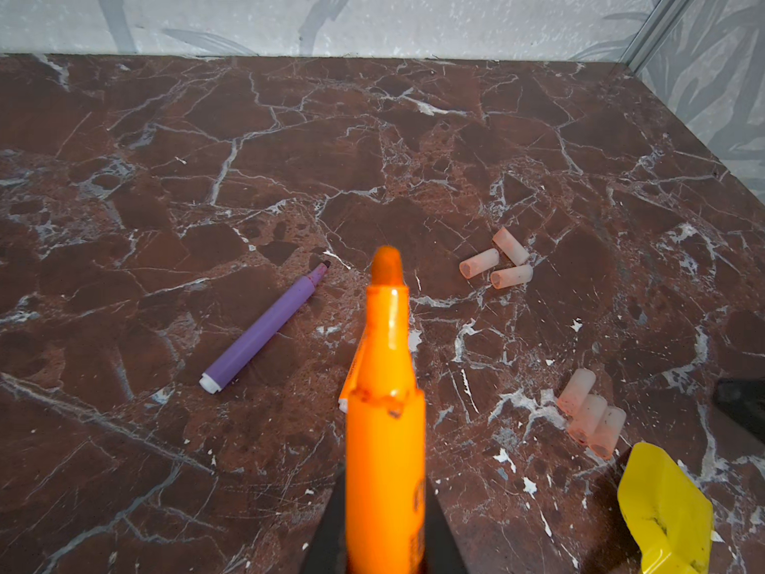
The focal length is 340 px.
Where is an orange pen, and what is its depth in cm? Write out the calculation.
Position in the image: (386, 401)
Opposite edges: (347, 424), (425, 425)
Size in the image = sqrt((425 - 347)**2 + (425 - 424)**2) = 78 px
True size ~ 1.3 cm
Depth = focal length * true size / size in the image = 340 * 1.3 / 78 = 5.7 cm
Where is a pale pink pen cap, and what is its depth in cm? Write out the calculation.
Position in the image: (604, 438)
Opposite edges: (597, 455), (615, 408)
Size in the image = sqrt((615 - 597)**2 + (455 - 408)**2) = 50 px
True size ~ 3.6 cm
Depth = focal length * true size / size in the image = 340 * 3.6 / 50 = 24.5 cm
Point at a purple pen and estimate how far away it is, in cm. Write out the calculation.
Position in the image: (222, 372)
Opposite edges: (204, 389), (329, 266)
Size in the image = sqrt((329 - 204)**2 + (389 - 266)**2) = 175 px
True size ~ 12.0 cm
Depth = focal length * true size / size in the image = 340 * 12.0 / 175 = 23.3 cm
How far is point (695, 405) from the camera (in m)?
0.29
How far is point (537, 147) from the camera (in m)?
0.42
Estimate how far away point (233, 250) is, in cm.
27.5
